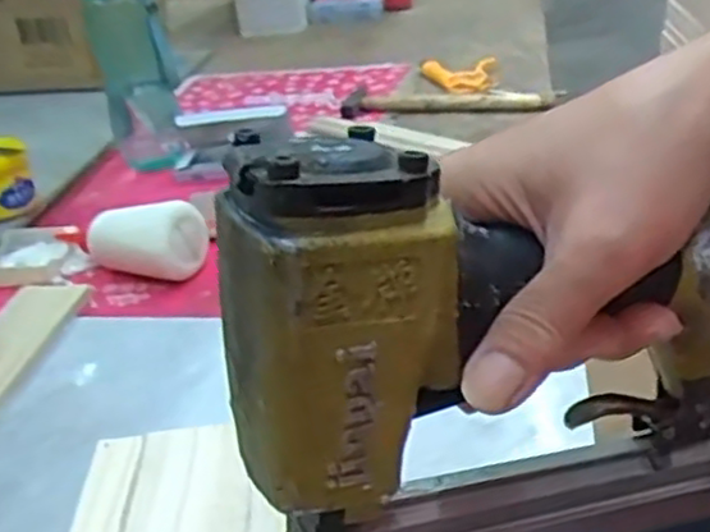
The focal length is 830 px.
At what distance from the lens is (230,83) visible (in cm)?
118.0

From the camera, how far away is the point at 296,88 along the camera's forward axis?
113.6 centimetres

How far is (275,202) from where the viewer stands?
209 mm

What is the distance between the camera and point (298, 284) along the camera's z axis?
0.685 ft

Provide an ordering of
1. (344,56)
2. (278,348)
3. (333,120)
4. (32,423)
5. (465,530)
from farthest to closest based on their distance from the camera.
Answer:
(344,56) → (333,120) → (32,423) → (465,530) → (278,348)

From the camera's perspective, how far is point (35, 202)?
821 mm

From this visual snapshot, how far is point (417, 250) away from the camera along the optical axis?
0.718 feet

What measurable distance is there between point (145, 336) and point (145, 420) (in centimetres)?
8.8

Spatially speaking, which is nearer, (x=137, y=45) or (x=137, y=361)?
(x=137, y=361)

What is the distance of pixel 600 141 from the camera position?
24.7cm

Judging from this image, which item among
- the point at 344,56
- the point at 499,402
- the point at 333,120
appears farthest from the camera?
the point at 344,56

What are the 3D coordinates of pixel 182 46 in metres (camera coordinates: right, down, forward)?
(-0.271, -0.344, 1.304)

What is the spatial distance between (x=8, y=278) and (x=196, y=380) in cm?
28.0

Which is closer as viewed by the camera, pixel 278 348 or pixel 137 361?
pixel 278 348

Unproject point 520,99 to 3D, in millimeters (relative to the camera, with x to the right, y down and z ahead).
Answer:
(188, -191, 953)

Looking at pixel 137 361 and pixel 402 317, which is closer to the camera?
pixel 402 317

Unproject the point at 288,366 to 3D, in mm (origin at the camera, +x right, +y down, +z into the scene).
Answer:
(-17, 26, 218)

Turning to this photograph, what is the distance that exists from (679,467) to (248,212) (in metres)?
0.207

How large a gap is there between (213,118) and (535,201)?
2.218 feet

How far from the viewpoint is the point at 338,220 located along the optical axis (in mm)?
212

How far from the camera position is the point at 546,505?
0.986ft

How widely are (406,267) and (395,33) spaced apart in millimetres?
1179

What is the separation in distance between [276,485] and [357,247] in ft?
0.242
